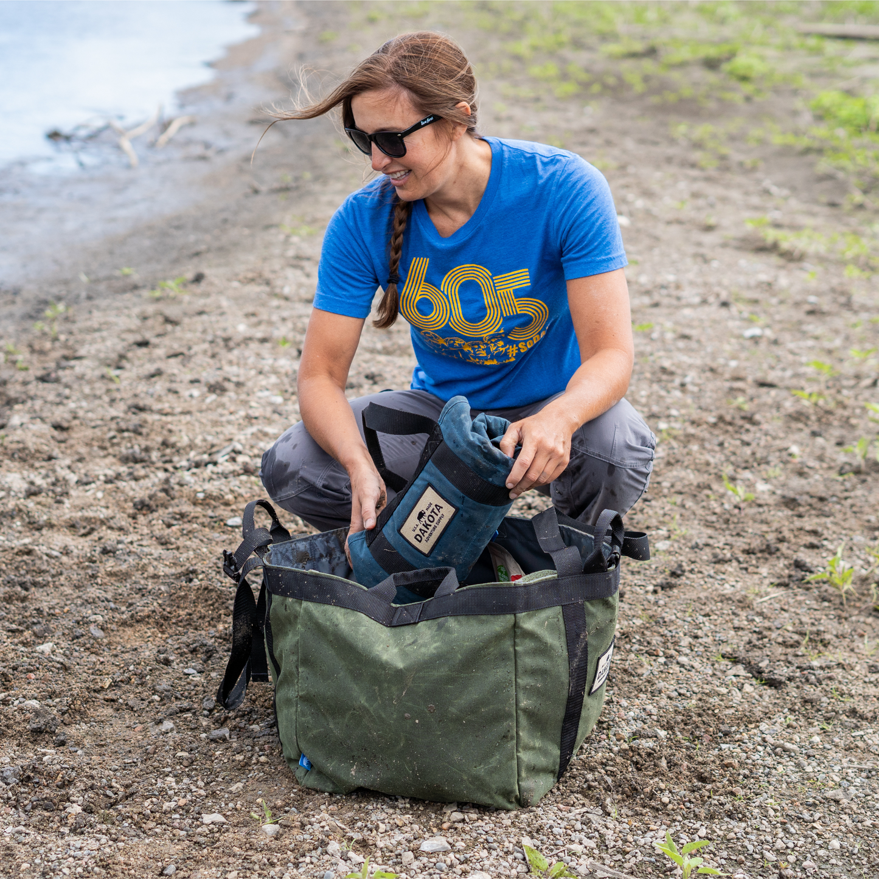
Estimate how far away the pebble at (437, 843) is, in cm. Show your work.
Edge pixels: (418, 849), (451, 846)
Real size ≈ 7.0 cm
Size in pixels = √((451 - 418)² + (849 - 846)²) = 33 px
Focal length ≈ 820 px
Distance = focal length · real size / size in pixels = 820 · 7.0 / 33 = 173.9 cm
